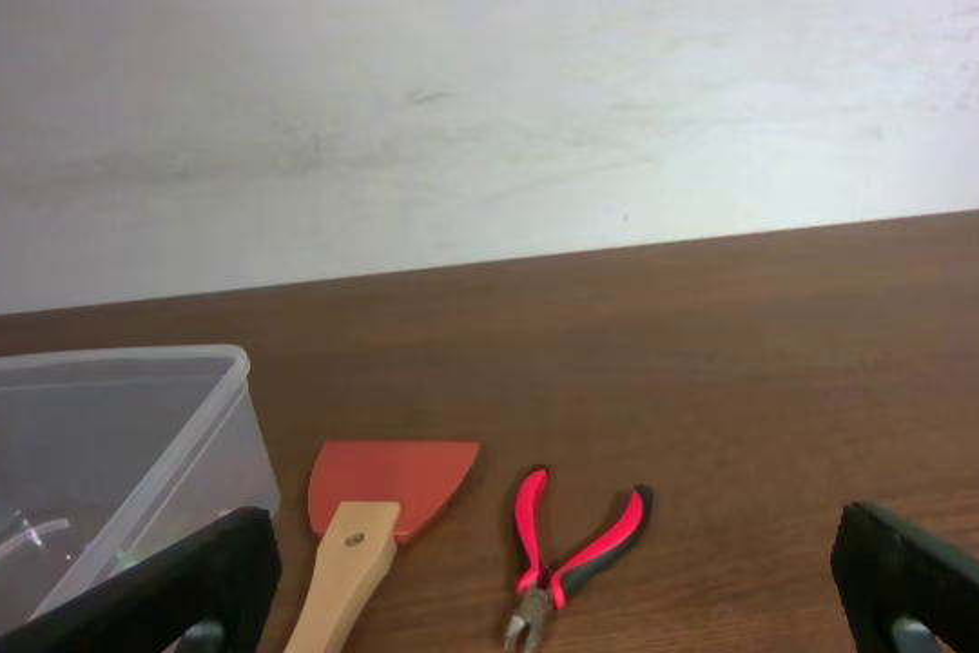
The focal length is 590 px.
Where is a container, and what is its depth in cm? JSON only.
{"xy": [120, 445], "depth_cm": 32.7}
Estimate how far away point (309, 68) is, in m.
0.533
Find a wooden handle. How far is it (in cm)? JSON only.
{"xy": [359, 545], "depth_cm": 29.7}
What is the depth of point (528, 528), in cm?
30.3
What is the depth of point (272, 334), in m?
0.522
